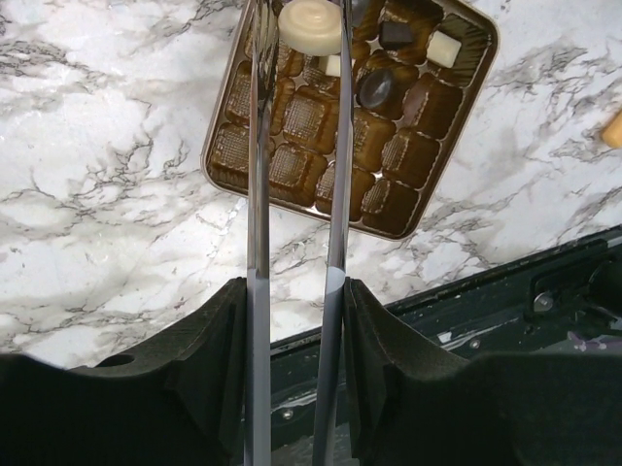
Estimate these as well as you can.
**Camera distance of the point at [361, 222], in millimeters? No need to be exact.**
317

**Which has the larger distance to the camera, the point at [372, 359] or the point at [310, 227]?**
point at [310, 227]

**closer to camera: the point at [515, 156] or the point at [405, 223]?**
point at [405, 223]

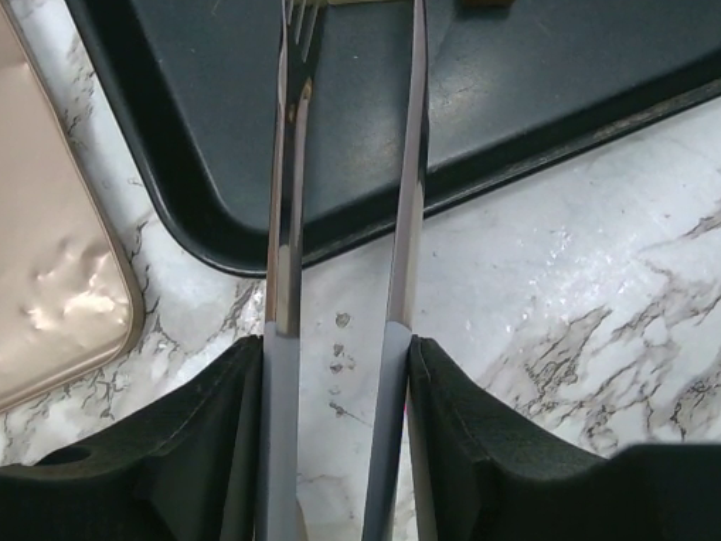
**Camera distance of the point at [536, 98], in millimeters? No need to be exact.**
205

